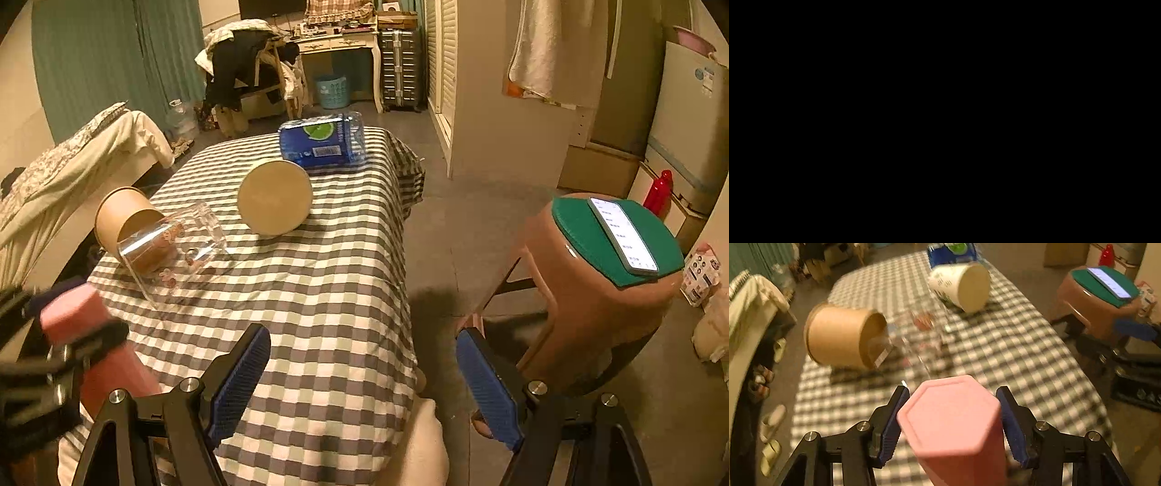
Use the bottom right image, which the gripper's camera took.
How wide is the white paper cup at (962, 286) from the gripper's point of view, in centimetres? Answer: ~8.7cm.
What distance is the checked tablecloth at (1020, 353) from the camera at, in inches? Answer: ~8.6in.
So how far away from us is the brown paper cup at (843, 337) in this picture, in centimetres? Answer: ~18.1cm.
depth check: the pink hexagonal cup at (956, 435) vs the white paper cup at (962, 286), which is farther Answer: The white paper cup.
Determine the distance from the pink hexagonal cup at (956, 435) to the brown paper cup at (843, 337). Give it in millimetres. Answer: ~167mm.
